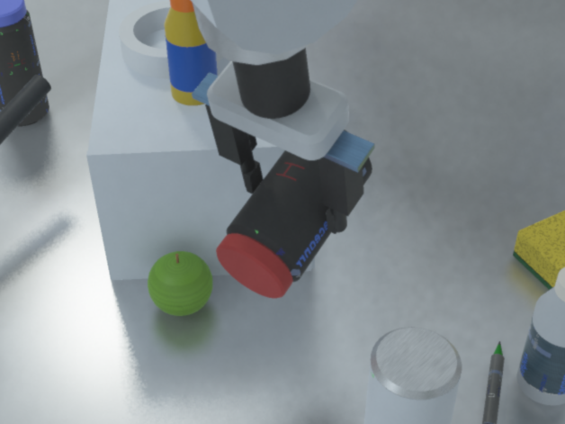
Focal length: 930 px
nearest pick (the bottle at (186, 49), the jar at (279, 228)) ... jar
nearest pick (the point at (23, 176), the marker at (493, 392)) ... marker at (493, 392)
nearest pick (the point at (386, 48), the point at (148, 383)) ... point at (148, 383)
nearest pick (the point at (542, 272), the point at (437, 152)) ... point at (542, 272)
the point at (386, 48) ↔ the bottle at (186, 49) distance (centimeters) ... 45.2
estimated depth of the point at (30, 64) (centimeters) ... 103.6
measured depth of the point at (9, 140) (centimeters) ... 106.6
